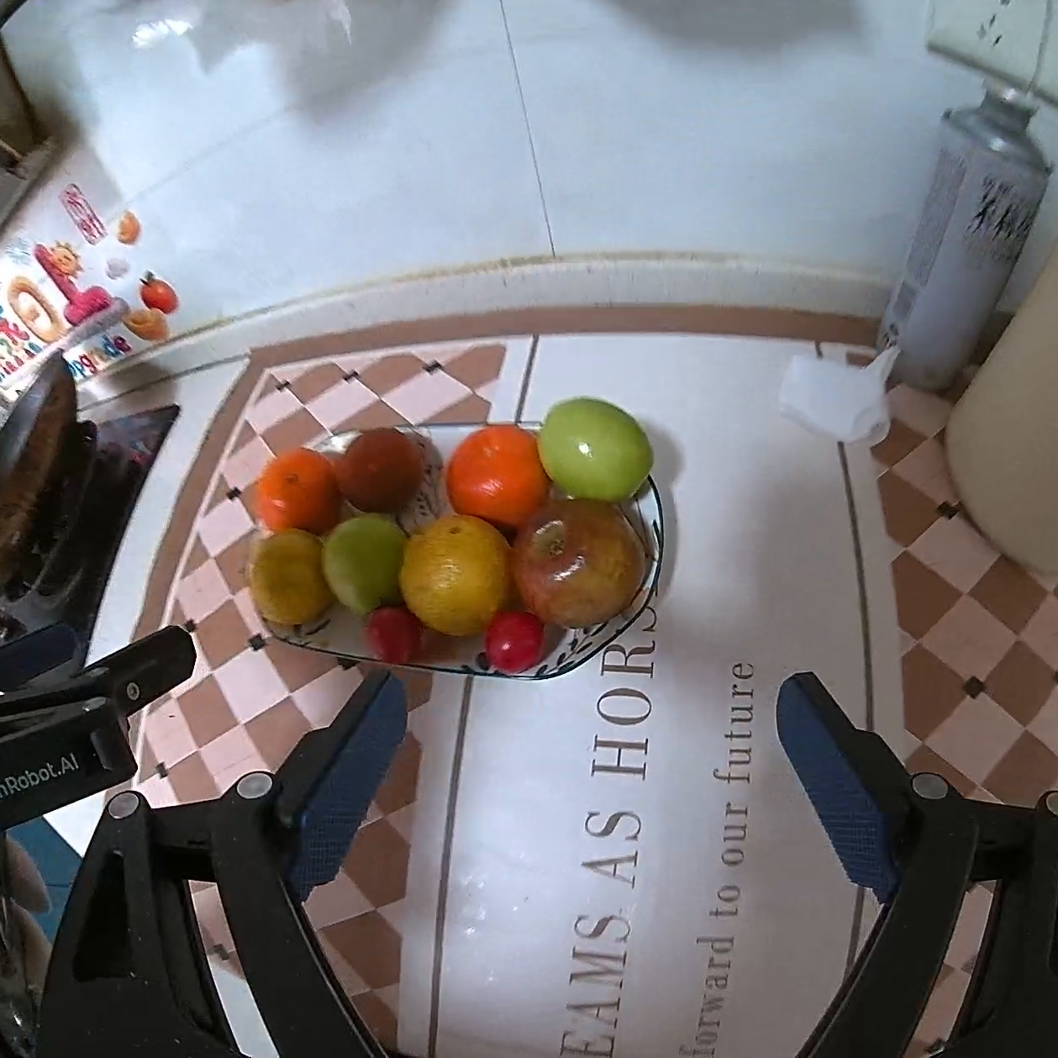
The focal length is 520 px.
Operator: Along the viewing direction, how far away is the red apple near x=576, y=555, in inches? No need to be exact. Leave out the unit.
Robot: 9
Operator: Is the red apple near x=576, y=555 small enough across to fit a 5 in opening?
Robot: Yes
